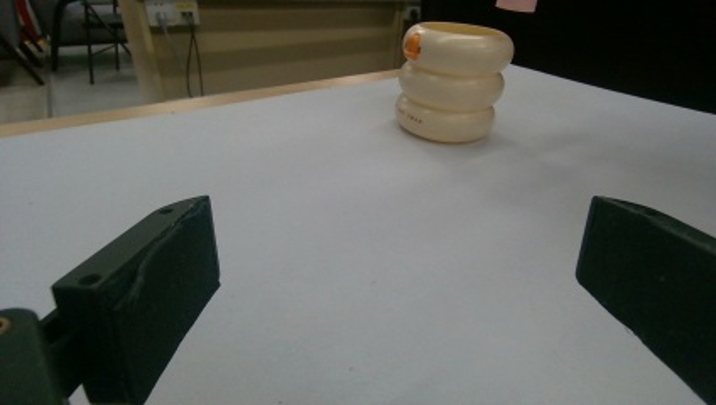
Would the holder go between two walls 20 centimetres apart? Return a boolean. true
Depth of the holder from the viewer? Roughly 32.8 centimetres.
